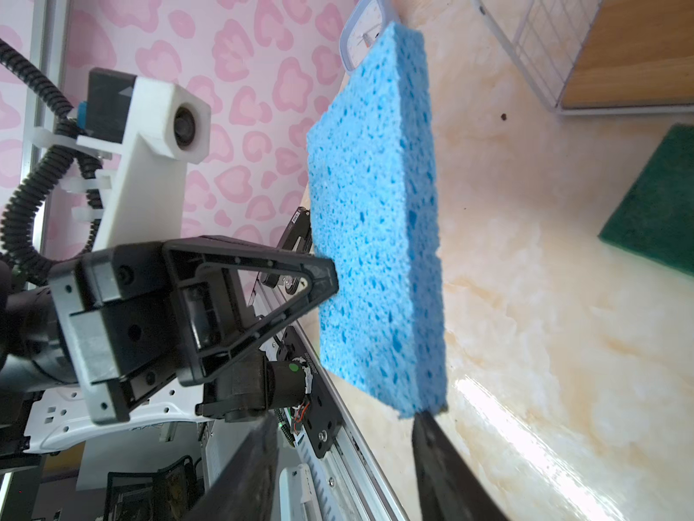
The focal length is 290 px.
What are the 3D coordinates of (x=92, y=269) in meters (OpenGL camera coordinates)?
(-0.098, -0.003, -0.110)

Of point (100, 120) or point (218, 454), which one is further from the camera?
point (218, 454)

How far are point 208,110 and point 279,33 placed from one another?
47.5 cm

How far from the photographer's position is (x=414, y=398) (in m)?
0.091

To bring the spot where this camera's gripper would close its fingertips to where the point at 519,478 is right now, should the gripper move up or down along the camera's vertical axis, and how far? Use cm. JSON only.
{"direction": "down", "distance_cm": 10.0}

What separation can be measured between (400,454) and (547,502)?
0.136 meters

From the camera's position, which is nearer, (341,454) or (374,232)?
(374,232)

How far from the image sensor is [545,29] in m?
0.256

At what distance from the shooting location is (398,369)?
98mm

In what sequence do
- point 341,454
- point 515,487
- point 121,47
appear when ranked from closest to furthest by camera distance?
point 515,487
point 341,454
point 121,47

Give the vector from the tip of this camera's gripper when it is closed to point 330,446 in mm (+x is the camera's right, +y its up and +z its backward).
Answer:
(-21, -177, -288)

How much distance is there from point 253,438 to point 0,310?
0.155m

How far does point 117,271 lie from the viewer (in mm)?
111

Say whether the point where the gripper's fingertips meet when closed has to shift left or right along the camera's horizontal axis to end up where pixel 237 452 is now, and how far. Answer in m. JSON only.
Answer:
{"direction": "left", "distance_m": 0.027}

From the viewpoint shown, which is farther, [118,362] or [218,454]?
[218,454]

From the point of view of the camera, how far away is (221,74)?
509 millimetres

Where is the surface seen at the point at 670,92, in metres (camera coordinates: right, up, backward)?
(0.195, 0.094, -0.179)

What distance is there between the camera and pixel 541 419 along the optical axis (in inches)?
8.39

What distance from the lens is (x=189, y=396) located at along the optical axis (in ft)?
1.161

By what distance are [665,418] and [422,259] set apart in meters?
0.193

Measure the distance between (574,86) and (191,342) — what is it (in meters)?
0.302

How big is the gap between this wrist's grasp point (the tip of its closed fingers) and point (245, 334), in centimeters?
7.3

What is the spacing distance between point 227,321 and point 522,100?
29.3 centimetres

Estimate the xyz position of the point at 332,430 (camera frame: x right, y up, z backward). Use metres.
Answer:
(-0.019, -0.207, -0.378)

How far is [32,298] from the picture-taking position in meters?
0.152

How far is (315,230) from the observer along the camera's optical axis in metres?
0.163

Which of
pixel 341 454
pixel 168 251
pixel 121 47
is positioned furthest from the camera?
pixel 121 47
